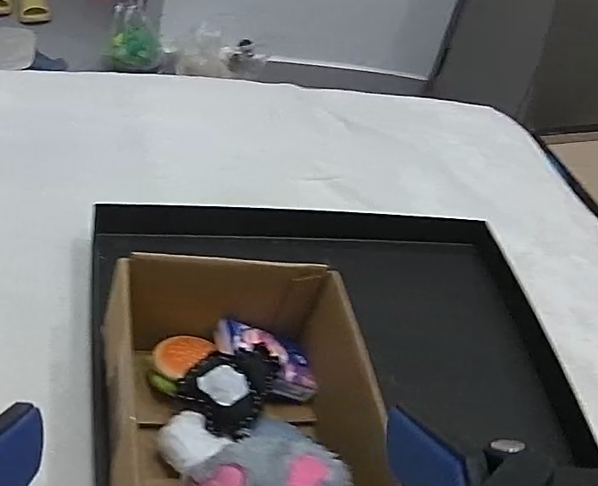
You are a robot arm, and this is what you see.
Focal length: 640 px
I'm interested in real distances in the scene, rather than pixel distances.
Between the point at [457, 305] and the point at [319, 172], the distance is 22.6cm.
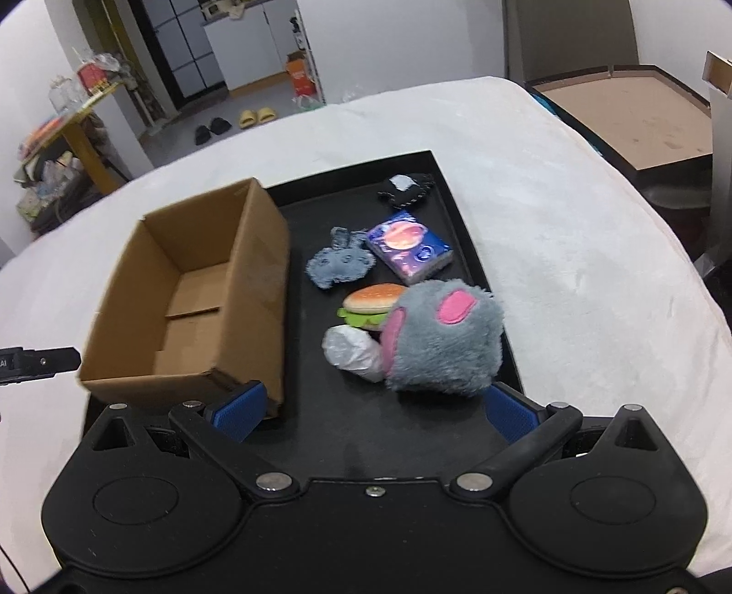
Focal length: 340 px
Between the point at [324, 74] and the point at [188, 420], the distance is 153.1cm.
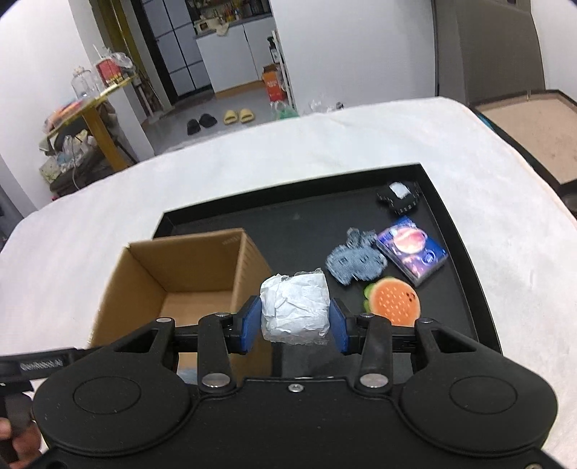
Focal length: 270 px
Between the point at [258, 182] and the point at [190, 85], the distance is 293.9cm.
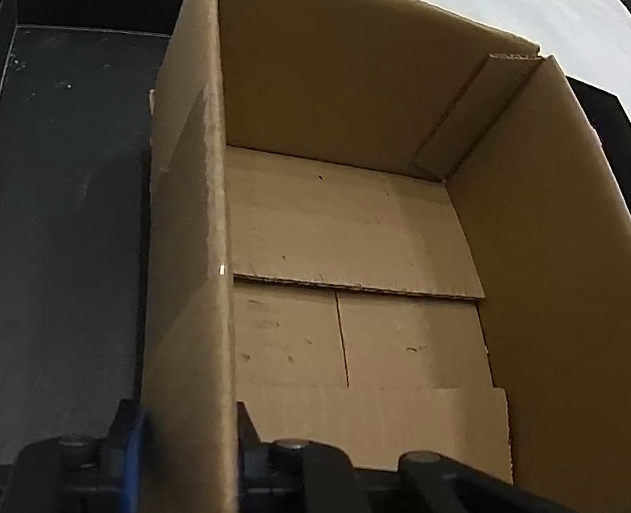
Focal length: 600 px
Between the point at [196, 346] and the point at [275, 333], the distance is 9.5cm.
